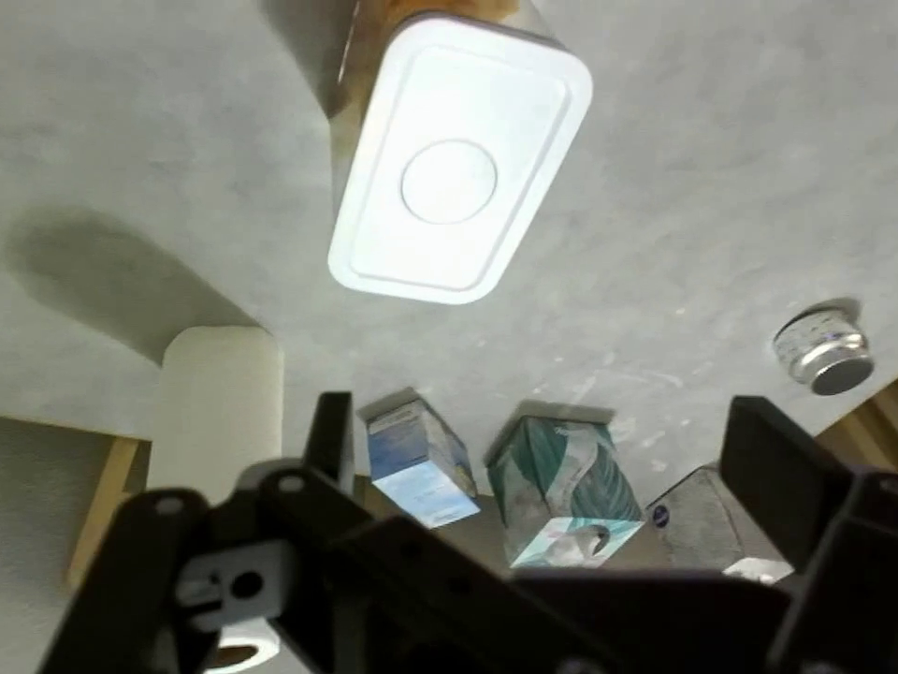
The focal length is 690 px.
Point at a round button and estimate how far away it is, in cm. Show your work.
Location: (450, 176)
Edge pixels: (402, 182), (496, 182)
Apparent span = 496 - 402 = 94 px
Real span ≈ 5.0 cm
Distance from the camera = focal length × real span / apparent span = 690 × 5.0 / 94 = 36.7 cm
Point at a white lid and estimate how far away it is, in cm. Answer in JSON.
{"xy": [479, 101], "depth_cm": 33.2}
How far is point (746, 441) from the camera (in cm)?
15.1
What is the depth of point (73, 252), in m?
0.564
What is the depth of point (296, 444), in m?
0.793
